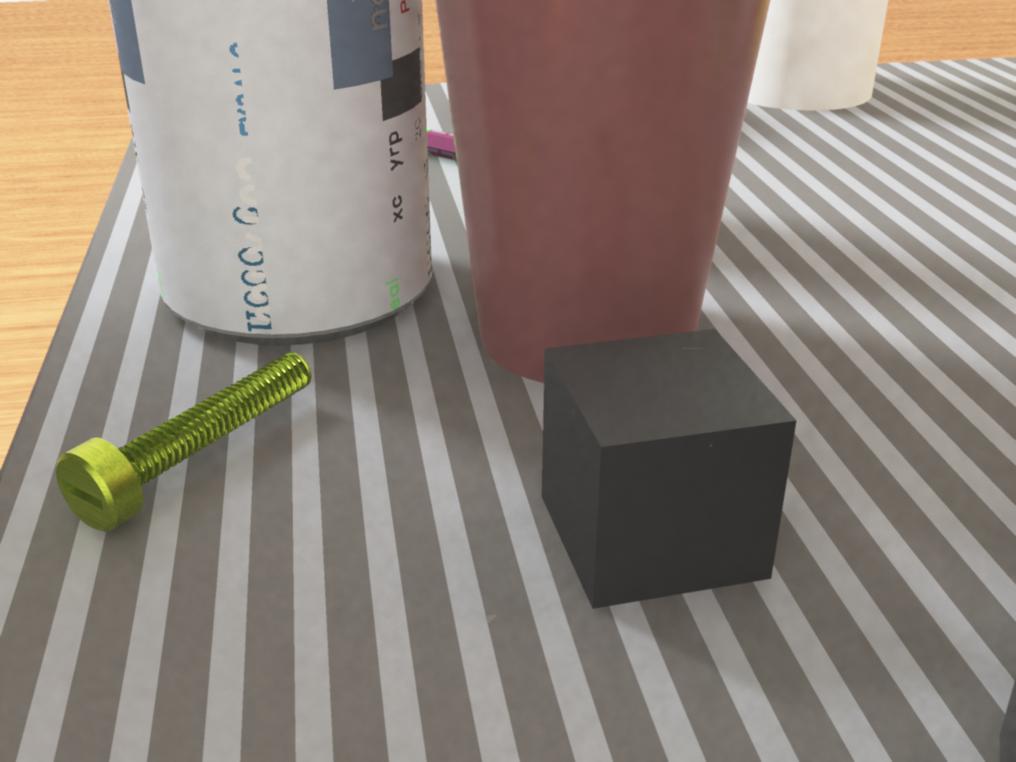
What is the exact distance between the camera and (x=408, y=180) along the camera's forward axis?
0.241 m

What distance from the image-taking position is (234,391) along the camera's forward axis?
0.676 ft

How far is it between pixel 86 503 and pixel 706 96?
13.0 cm

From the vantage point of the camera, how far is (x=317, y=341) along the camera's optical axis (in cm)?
24.5

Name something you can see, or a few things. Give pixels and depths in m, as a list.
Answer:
- bolt [122,472]: 0.181 m

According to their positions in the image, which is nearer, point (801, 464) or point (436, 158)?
point (801, 464)

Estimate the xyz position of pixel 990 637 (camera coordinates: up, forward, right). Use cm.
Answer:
(-3.9, 16.4, 7.3)

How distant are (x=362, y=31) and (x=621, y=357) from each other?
89 mm

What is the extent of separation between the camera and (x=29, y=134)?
2795 millimetres

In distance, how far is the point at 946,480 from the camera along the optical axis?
200mm

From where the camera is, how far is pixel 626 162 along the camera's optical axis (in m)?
0.198

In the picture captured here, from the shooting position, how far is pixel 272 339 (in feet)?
0.788

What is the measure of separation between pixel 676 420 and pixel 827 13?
0.925 feet

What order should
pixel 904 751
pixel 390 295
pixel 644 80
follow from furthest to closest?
pixel 390 295 > pixel 644 80 > pixel 904 751

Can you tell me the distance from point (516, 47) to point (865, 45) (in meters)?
0.257

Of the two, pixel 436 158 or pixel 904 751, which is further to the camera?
pixel 436 158

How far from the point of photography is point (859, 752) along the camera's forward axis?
145 mm

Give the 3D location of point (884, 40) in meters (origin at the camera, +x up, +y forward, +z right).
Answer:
(1.175, 3.729, 1.297)
